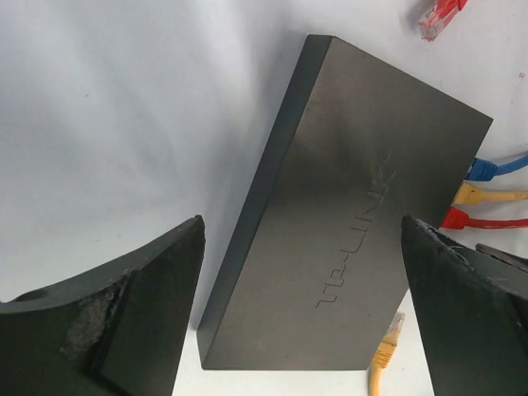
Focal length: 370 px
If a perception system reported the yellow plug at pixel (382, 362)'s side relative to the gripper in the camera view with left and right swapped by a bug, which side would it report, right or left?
left
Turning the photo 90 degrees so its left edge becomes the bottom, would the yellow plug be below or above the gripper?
above
